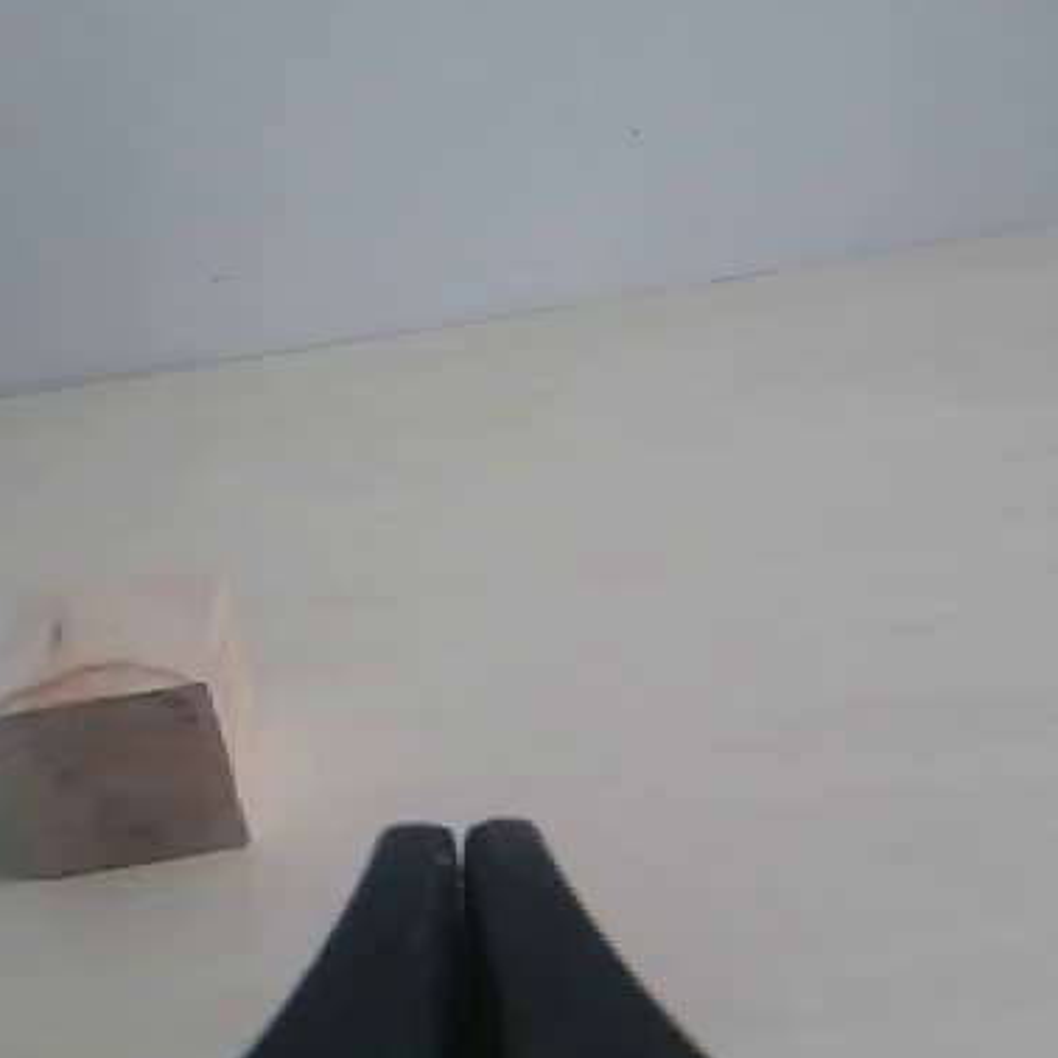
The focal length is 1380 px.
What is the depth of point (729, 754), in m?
0.389
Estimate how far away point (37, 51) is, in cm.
61.3
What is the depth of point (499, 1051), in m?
0.085
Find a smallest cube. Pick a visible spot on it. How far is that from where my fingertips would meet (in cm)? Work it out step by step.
Where the fingertips would meet: pixel (456, 930), depth ≈ 12.0 cm
Smallest cube: pixel (116, 737), depth ≈ 36.2 cm
Ahead = object depth - fingertip depth = 36.2 - 12.0 = 24.2 cm
Right of the fingertips ≈ -8.6 cm
Down from the fingertips ≈ 1.7 cm
Straight-line distance = √(ahead² + right² + down²) = √(24.2² + (-8.6)² + 1.7²) = 25.7 cm
